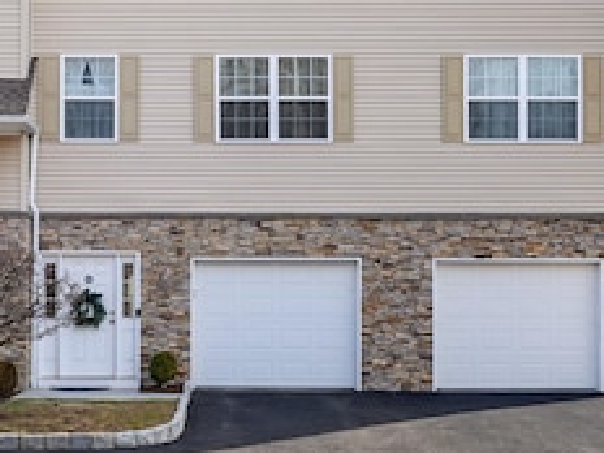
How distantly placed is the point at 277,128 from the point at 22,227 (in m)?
4.13

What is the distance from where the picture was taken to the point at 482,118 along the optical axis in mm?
22297

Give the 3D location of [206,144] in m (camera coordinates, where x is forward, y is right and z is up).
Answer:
(21.93, -1.44, 1.24)

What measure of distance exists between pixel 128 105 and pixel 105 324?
332 centimetres

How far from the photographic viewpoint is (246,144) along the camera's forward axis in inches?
866

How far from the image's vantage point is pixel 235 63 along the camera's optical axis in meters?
22.0

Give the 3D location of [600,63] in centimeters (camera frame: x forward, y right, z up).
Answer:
(2233, 447, 247)

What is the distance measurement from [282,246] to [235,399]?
98.2 inches

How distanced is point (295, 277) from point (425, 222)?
2.12 meters

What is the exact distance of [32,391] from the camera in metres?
21.2

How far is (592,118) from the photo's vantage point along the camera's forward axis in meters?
22.3

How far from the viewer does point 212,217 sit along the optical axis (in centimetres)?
2191

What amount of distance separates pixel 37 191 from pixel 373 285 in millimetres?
5243

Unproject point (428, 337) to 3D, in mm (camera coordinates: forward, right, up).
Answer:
(22311, 1870, -1644)

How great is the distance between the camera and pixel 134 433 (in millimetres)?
16221

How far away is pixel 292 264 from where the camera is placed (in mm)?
22149

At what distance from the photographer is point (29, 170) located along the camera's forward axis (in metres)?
21.5

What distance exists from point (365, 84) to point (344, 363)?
13.8ft
